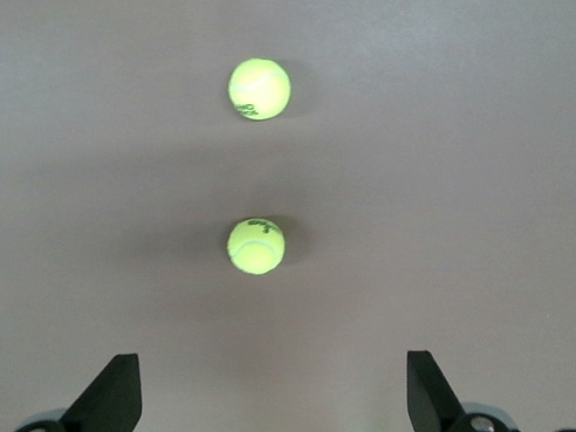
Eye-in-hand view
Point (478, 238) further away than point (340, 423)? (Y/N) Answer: N
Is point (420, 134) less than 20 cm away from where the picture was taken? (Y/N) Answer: N
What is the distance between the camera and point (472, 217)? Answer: The distance between the camera and point (472, 217) comes out to 57 cm.
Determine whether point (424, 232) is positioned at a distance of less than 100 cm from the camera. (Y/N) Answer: Y
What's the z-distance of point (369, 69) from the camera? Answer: Point (369, 69) is at a depth of 52 cm.
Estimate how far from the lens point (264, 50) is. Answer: In camera coordinates, point (264, 50) has a depth of 52 cm.
